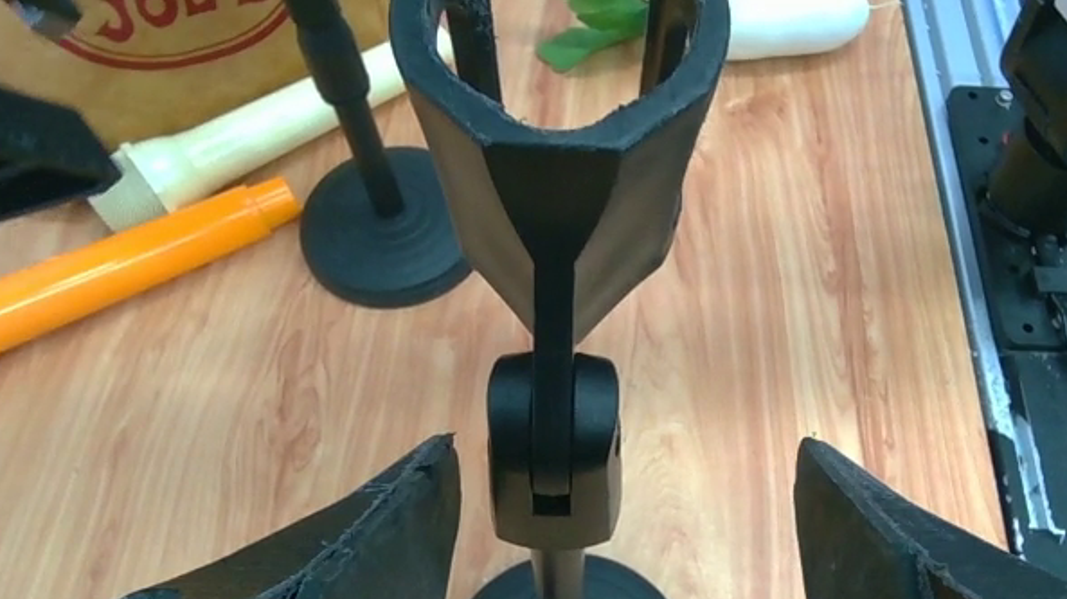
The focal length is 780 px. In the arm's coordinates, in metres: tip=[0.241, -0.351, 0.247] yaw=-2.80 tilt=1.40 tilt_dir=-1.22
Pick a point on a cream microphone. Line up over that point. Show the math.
Cream microphone: pixel (184, 166)
Going straight down, the gripper lands at: (627, 454)
Offset right in the picture ≈ -0.256 m
Offset up in the picture ≈ 0.249 m
Picture right, in the arm's axes = (cos(yaw), sin(yaw)) = (cos(-2.80), sin(-2.80)) = (-0.942, -0.335)
Picture up, in the arm's axes = (-sin(yaw), cos(yaw)) = (0.335, -0.942)
Move = offset right · picture right + offset up · picture up = -0.256 · (-0.942, -0.335) + 0.249 · (0.335, -0.942) = (0.325, -0.149) m
Target = tip + move = (0.241, -0.351) + (0.325, -0.149) = (0.566, -0.500) m
Distance to move = √(0.325² + (-0.149)²) = 0.358 m
Lined up before the move (within 0.02 m)? 0.358 ≥ 0.02, so no
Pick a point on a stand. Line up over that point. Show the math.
Stand: pixel (384, 258)
Going straight down, the gripper lands at: (627, 454)
Offset right in the picture ≈ -0.143 m
Offset up in the picture ≈ 0.206 m
Picture right, in the arm's axes = (cos(yaw), sin(yaw)) = (cos(-2.80), sin(-2.80)) = (-0.942, -0.335)
Picture up, in the arm's axes = (-sin(yaw), cos(yaw)) = (0.335, -0.942)
Move = offset right · picture right + offset up · picture up = -0.143 · (-0.942, -0.335) + 0.206 · (0.335, -0.942) = (0.204, -0.146) m
Target = tip + move = (0.241, -0.351) + (0.204, -0.146) = (0.445, -0.497) m
Distance to move = √(0.204² + (-0.146)²) = 0.251 m
Lined up before the move (within 0.02 m)? 0.251 ≥ 0.02, so no
